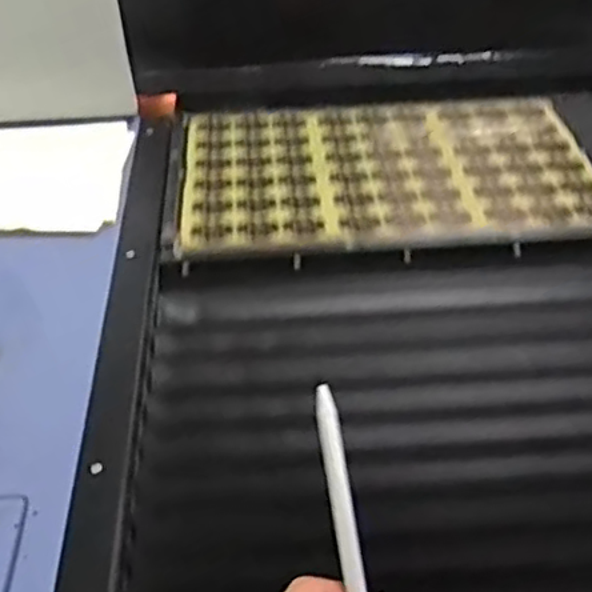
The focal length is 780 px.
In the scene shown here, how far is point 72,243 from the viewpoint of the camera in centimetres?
78.6

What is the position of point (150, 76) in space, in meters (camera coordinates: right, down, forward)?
(-0.182, -0.271, 0.997)

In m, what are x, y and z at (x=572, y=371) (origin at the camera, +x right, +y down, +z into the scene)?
(0.231, 0.064, 0.647)

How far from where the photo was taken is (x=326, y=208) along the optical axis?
0.828 metres

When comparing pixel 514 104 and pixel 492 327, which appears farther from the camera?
pixel 514 104

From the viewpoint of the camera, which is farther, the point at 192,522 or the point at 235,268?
the point at 235,268

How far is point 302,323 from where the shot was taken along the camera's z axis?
26.98 inches

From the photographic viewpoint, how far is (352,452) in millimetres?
593

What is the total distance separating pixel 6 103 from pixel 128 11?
19.1 cm

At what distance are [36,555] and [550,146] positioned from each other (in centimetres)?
72.9

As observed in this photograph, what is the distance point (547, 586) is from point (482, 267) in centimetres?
35.9

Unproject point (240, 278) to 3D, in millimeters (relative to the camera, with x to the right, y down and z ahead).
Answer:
(-53, -16, 755)

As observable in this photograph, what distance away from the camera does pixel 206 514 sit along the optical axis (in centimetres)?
53.9

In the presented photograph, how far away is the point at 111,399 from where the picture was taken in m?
0.615

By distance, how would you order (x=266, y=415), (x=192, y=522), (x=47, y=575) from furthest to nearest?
(x=266, y=415) → (x=192, y=522) → (x=47, y=575)

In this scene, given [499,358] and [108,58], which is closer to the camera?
[499,358]

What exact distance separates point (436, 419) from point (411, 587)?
0.171 meters

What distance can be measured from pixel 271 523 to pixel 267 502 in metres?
0.018

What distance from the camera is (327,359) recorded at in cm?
65.0

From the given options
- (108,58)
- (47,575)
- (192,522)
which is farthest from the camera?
(108,58)

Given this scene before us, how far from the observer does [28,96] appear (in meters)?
0.989

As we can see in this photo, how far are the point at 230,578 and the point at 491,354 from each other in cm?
29.9

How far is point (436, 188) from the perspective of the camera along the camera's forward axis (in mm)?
857
